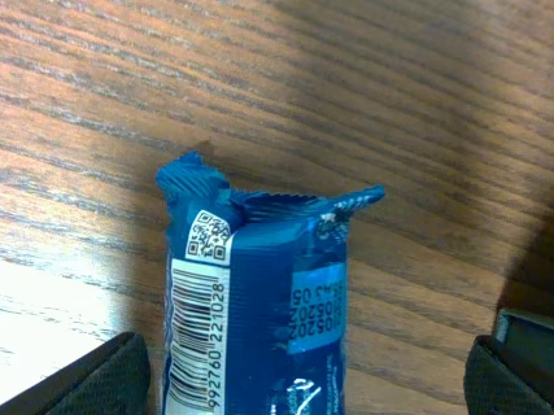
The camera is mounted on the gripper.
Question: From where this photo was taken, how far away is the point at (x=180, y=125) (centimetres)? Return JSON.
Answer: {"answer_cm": 12.5}

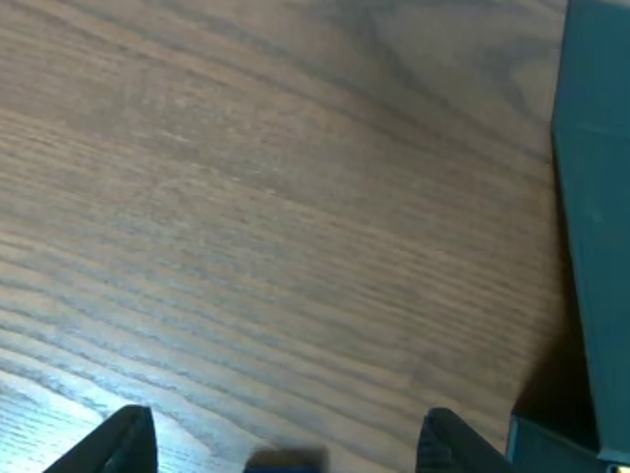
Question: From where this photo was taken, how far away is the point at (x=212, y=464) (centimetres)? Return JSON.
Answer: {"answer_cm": 30.9}

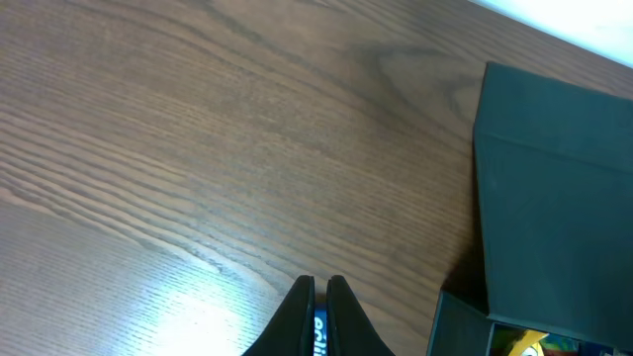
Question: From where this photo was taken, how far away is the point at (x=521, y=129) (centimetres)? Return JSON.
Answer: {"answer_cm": 33.8}

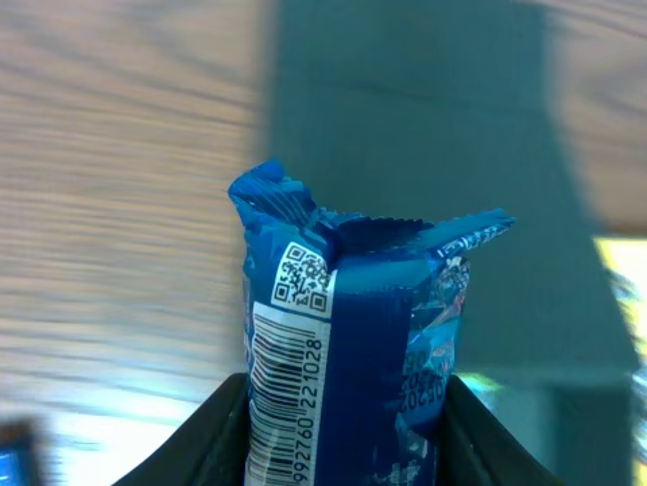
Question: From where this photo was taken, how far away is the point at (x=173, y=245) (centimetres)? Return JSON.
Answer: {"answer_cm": 25.9}

